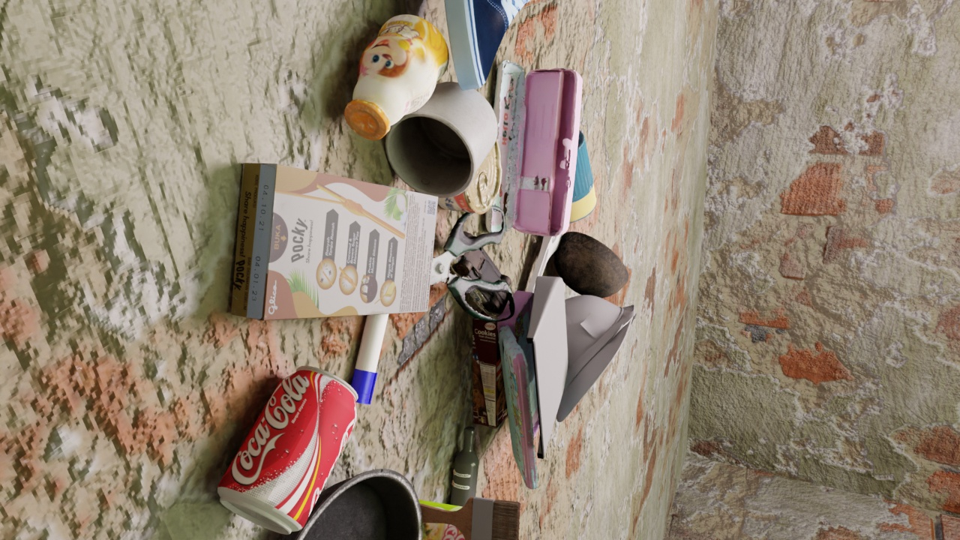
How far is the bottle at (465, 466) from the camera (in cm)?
82.2
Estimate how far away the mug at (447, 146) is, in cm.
62.3
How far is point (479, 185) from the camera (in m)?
0.685
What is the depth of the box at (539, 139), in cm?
81.5
